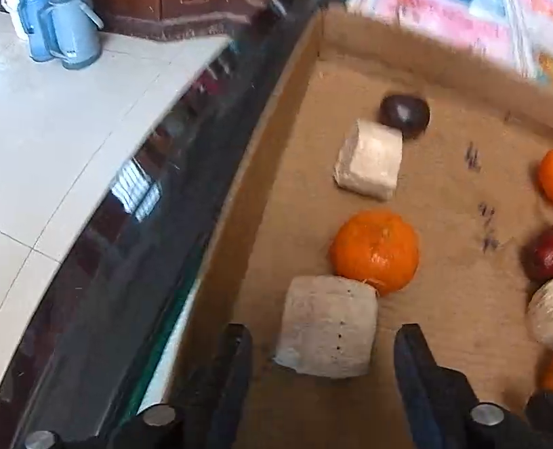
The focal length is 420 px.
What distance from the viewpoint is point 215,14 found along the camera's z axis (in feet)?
4.58

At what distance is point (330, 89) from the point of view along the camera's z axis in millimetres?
225

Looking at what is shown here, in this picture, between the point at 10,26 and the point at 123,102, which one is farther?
the point at 10,26

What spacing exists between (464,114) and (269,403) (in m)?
0.20

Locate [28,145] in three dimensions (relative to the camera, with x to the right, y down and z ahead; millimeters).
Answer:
(-794, -246, 1136)

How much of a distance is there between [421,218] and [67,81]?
1465mm

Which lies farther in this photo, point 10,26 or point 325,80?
point 10,26

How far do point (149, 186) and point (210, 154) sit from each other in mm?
33

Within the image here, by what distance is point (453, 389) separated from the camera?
0.08m

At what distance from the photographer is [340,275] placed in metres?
0.15

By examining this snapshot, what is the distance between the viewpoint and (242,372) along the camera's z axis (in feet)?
0.33

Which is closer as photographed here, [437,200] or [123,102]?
[437,200]

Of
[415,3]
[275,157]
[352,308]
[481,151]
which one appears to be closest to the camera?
[352,308]

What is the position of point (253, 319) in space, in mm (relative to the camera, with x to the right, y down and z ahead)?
(-9, 36, 154)

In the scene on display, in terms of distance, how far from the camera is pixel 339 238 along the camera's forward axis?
15.1 centimetres

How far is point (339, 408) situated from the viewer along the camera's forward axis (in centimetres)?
13.8

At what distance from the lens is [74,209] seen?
103.8cm

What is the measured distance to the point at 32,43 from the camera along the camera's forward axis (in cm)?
124.2

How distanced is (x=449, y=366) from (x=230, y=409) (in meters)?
0.10

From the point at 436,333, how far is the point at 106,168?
112.2cm

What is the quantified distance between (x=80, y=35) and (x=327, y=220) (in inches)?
55.53

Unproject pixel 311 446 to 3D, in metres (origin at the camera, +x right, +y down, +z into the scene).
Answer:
(0.010, 0.078, 0.131)

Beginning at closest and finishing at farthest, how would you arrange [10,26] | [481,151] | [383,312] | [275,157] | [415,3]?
[383,312] < [275,157] < [481,151] < [415,3] < [10,26]
